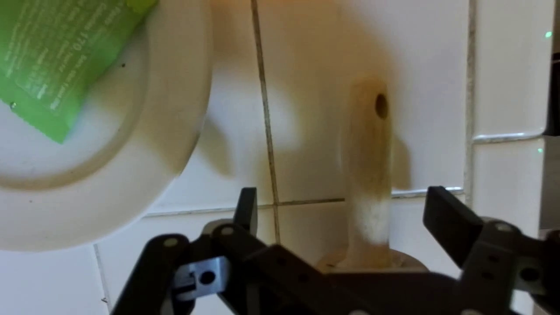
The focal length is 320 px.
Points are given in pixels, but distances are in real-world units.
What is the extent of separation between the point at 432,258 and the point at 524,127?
8.2 cm

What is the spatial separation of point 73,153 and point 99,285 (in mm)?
87

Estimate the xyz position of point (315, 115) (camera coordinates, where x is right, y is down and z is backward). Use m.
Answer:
(0.017, -0.023, -0.168)

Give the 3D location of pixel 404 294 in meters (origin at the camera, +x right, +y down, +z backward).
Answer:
(0.033, 0.037, -0.087)

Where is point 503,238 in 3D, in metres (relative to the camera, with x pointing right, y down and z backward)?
(0.075, 0.027, -0.110)

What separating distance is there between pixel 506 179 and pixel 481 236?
0.077 m

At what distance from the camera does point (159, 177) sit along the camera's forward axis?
16.2cm

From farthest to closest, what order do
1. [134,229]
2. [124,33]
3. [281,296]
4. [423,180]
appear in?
[134,229] → [423,180] → [124,33] → [281,296]

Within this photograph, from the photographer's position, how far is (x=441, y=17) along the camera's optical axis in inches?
6.09

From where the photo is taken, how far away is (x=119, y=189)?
16.7cm

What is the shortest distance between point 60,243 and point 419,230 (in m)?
0.194

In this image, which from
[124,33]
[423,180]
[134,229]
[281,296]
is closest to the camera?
[281,296]

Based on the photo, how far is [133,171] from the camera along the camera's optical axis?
0.539 feet

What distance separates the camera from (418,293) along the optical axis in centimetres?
8.7

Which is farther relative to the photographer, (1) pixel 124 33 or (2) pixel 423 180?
(2) pixel 423 180

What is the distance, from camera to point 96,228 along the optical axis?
6.71 inches

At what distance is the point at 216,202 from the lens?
0.182 meters

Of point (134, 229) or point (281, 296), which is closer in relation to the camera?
point (281, 296)

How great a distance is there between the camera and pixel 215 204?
183 millimetres

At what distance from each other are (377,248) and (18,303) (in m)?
0.230

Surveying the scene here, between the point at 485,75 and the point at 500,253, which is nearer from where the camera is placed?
the point at 500,253

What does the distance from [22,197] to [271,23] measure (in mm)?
163

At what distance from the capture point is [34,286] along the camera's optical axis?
0.673 ft
